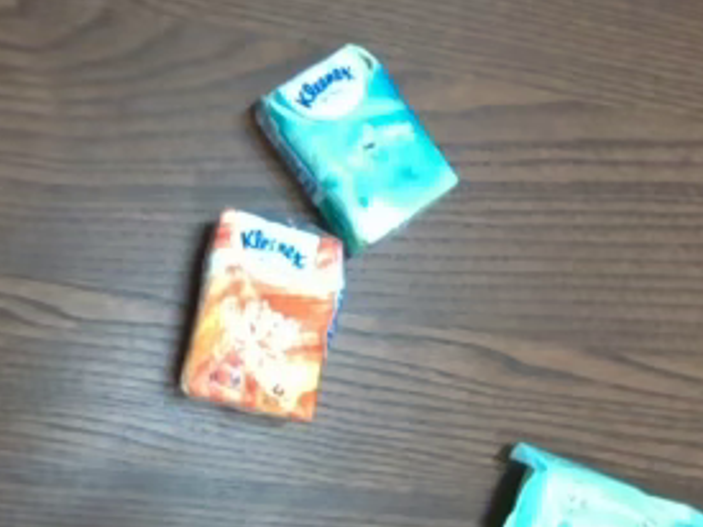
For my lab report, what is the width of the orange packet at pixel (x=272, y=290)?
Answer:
Best guess: 52 millimeters.
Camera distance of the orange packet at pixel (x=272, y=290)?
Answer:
Roughly 319 millimeters from the viewpoint.
